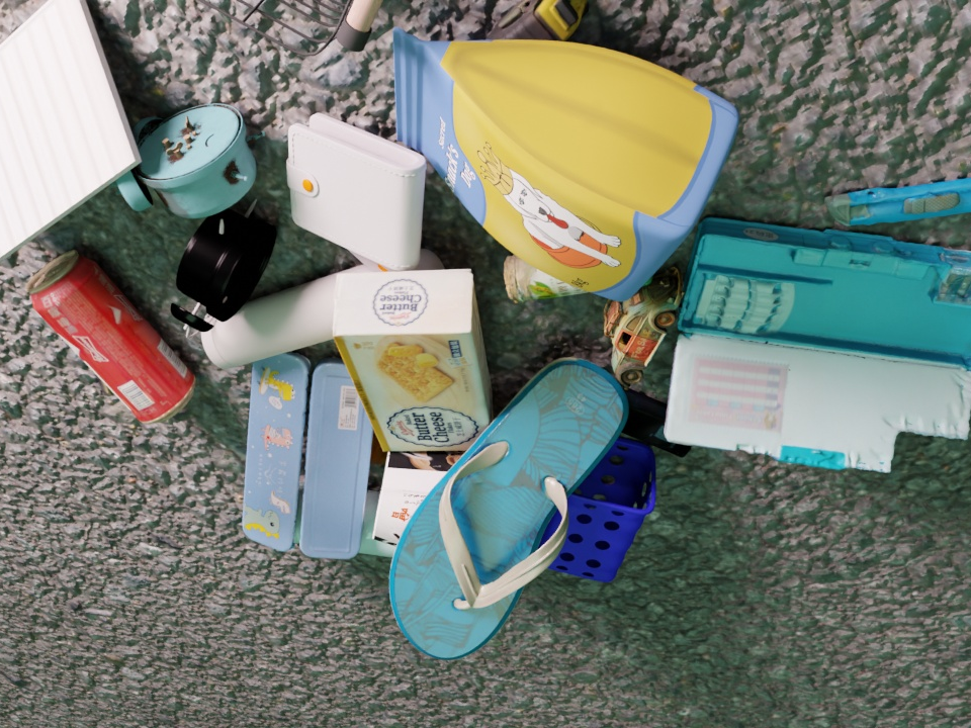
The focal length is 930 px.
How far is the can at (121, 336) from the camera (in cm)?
84.9
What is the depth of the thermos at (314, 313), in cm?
78.8
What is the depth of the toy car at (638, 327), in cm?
74.0
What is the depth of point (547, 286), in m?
0.70
